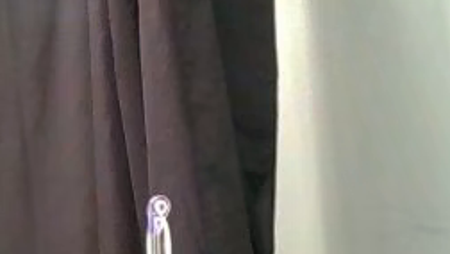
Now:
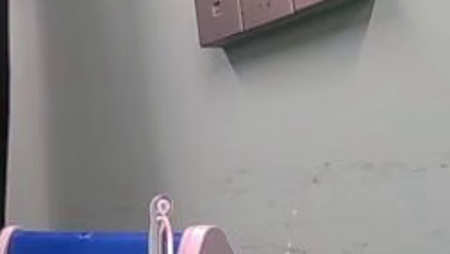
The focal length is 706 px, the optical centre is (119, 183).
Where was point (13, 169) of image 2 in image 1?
[280, 177]
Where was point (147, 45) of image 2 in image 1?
out of view
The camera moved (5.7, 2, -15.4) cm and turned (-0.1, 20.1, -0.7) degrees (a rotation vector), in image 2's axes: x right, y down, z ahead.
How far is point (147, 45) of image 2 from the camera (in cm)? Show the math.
Match in image 1: out of view, so can't triangulate
Depth ≈ 112.0 cm
